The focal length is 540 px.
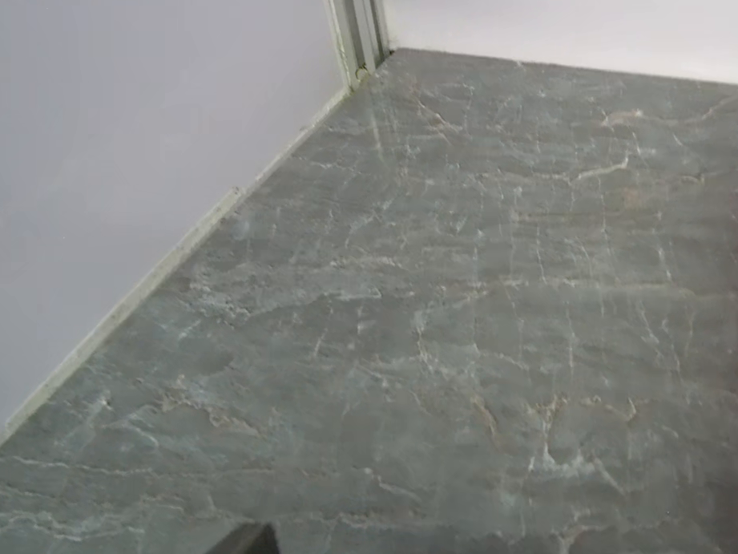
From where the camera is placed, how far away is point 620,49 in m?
0.409

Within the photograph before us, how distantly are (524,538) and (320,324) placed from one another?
5.22 inches

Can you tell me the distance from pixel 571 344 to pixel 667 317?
1.87 inches

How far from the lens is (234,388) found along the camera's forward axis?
0.259 meters

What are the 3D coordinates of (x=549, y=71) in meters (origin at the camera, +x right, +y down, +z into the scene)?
(0.144, -0.155, 0.408)

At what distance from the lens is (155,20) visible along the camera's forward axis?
34.7cm

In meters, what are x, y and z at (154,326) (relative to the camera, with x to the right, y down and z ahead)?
(-0.094, 0.021, 0.298)

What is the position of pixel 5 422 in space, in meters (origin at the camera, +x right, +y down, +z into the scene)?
(-0.151, 0.059, 0.301)

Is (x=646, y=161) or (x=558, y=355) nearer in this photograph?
(x=558, y=355)

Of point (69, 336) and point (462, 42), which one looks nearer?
point (69, 336)

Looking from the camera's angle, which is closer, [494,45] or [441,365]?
[441,365]

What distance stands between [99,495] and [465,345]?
14.3cm

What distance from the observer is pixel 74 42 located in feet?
1.020

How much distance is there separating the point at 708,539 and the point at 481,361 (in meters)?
0.107

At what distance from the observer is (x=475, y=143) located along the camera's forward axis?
0.354 meters

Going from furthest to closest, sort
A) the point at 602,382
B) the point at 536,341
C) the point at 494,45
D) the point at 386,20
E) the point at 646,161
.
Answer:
the point at 386,20, the point at 494,45, the point at 646,161, the point at 536,341, the point at 602,382

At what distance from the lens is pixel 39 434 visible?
0.875 feet

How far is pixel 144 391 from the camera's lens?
0.885 ft

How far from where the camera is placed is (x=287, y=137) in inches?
17.64

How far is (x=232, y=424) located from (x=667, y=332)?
186 millimetres

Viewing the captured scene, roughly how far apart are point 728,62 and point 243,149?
1.237ft

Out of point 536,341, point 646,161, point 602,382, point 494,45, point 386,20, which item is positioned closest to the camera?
point 602,382

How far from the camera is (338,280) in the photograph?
11.47 inches
